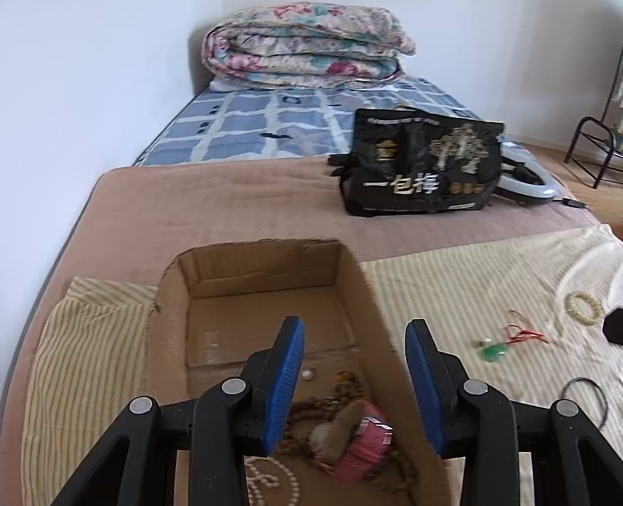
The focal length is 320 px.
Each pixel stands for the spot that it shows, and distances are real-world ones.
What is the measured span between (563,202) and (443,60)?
1273 mm

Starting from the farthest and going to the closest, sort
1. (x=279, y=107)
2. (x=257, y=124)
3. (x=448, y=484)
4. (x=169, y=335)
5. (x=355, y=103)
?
(x=355, y=103) > (x=279, y=107) > (x=257, y=124) > (x=169, y=335) > (x=448, y=484)

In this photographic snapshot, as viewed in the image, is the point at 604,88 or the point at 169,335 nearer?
the point at 169,335

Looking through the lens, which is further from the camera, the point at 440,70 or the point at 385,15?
the point at 440,70

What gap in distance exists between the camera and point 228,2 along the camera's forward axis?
1101 millimetres

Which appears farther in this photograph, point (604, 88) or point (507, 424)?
point (604, 88)

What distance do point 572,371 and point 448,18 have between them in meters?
1.691

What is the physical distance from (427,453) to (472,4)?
1867mm

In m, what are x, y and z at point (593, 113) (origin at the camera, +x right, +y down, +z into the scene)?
(2.014, -1.027, 1.443)

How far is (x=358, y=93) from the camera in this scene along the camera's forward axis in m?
0.983

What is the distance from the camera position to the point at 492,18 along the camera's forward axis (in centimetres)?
114.9

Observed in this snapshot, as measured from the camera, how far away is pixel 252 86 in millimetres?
972

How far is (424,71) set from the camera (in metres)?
1.403

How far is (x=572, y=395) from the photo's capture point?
21.6cm

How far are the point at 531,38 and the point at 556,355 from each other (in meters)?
1.930

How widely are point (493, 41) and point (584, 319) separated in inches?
67.43

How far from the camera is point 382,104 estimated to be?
2.981 ft

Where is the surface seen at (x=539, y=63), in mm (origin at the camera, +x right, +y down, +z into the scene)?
(1338, -1164, 1289)

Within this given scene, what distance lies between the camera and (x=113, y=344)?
0.259m

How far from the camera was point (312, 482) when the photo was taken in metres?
0.185

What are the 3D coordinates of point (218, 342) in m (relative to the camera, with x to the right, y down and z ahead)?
(-0.085, 0.080, 0.271)

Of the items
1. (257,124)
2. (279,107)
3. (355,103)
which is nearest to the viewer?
(257,124)

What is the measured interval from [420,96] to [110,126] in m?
1.056
